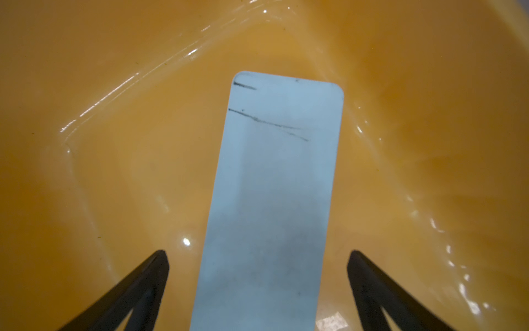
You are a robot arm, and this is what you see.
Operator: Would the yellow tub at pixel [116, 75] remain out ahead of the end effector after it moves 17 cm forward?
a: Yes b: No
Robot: b
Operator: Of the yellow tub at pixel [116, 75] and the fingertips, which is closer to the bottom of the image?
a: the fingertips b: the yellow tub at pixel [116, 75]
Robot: a
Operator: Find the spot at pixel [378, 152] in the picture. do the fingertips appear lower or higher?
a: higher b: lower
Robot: b
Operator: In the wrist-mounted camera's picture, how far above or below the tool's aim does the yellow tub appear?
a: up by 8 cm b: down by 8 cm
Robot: a
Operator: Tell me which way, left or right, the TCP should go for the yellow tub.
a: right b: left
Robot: b
